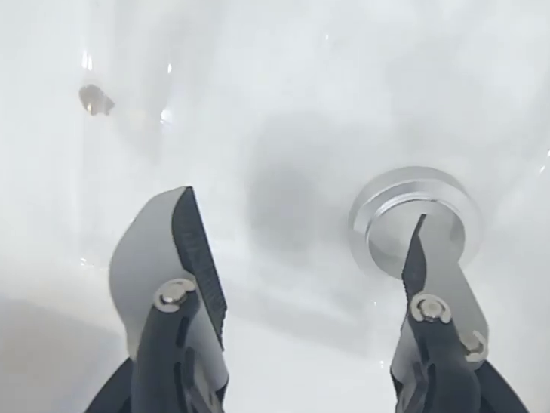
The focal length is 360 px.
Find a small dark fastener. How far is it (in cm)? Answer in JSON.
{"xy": [96, 99], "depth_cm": 13.3}
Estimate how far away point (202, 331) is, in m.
0.09
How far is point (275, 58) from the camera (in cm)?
12.0
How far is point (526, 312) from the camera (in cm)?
16.3
